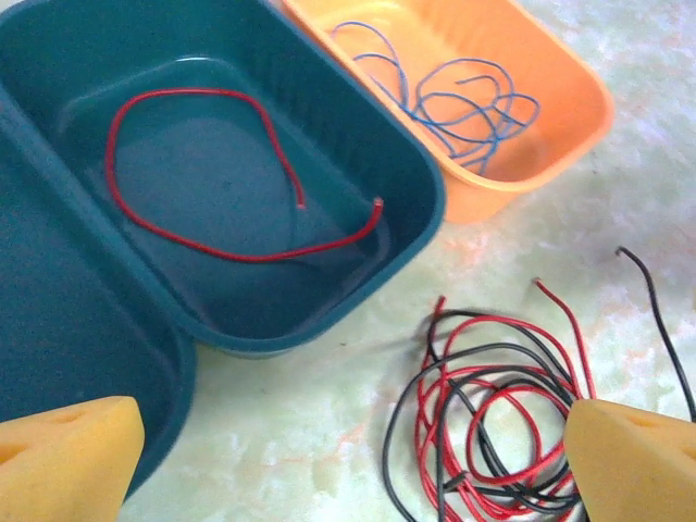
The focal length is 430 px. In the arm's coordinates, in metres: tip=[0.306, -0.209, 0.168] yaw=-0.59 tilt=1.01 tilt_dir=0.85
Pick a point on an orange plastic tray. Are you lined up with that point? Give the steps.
Orange plastic tray: pixel (431, 33)
Going straight down, the gripper lands at: (294, 446)
Gap right in the image ≈ 0.095 m
Gap up in the image ≈ 0.344 m
Image right, in the arm's axes = (cos(yaw), sin(yaw)) = (cos(-0.59), sin(-0.59)) = (0.831, -0.556)
Image up, in the arm's axes = (-sin(yaw), cos(yaw)) = (0.556, 0.831)
Move = gap right × image right + gap up × image up = 0.095 × (0.831, -0.556) + 0.344 × (0.556, 0.831) = (0.270, 0.233) m
Target = tip + move = (0.306, -0.209) + (0.270, 0.233) = (0.576, 0.024) m
Distance to move = √(0.270² + 0.233²) = 0.357 m
Lined up (within 0.02 m)? 0.357 ≥ 0.02, so no
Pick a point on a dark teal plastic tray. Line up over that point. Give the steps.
Dark teal plastic tray: pixel (199, 168)
Going straight down, the gripper lands at: (294, 446)
Gap right in the image ≈ -0.077 m
Gap up in the image ≈ 0.167 m
Image right, in the arm's axes = (cos(yaw), sin(yaw)) = (cos(-0.59), sin(-0.59)) = (0.831, -0.556)
Image up, in the arm's axes = (-sin(yaw), cos(yaw)) = (0.556, 0.831)
Move = gap right × image right + gap up × image up = -0.077 × (0.831, -0.556) + 0.167 × (0.556, 0.831) = (0.029, 0.182) m
Target = tip + move = (0.306, -0.209) + (0.029, 0.182) = (0.335, -0.027) m
Distance to move = √(0.029² + 0.182²) = 0.184 m
Already lined up (within 0.02 m)? 0.184 ≥ 0.02, so no
